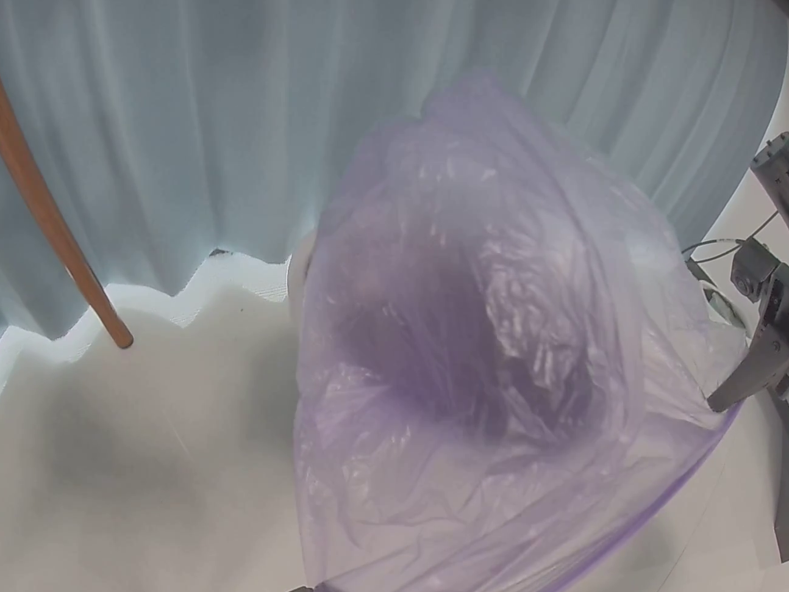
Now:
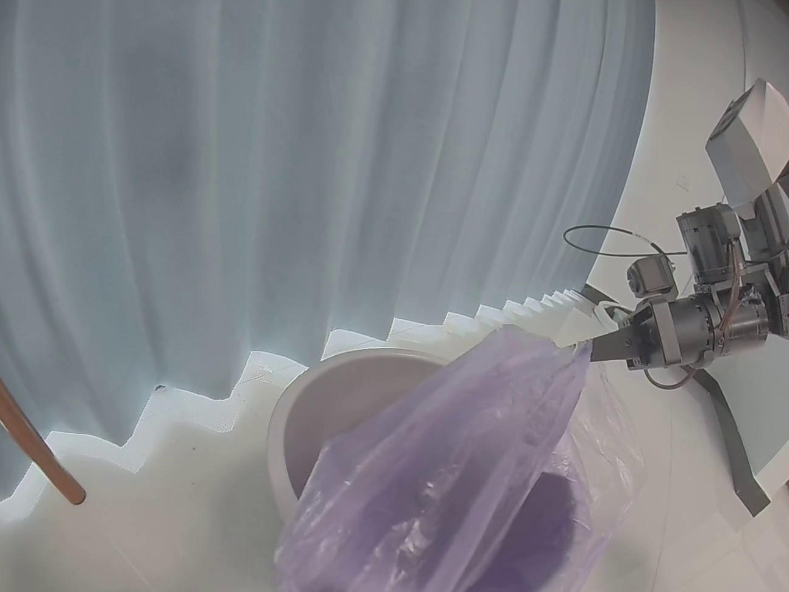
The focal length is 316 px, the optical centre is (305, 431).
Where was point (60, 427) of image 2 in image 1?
[116, 278]
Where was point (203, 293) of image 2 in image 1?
[267, 151]
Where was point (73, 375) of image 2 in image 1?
[132, 223]
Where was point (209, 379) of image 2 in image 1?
[265, 242]
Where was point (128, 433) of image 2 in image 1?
[181, 285]
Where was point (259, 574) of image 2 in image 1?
[281, 429]
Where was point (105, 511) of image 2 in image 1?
[149, 356]
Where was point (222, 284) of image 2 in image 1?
[288, 143]
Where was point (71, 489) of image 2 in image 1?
[121, 334]
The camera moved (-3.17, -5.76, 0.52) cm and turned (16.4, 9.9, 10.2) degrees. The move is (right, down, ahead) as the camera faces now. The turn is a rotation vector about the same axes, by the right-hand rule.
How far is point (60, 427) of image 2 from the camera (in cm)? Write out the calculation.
Same point in image 1: (116, 278)
Lens distortion: too large to triangulate
Depth ~ 46.8 cm
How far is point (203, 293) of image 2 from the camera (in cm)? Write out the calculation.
Same point in image 1: (267, 151)
Lens distortion: too large to triangulate
Depth ~ 39.7 cm
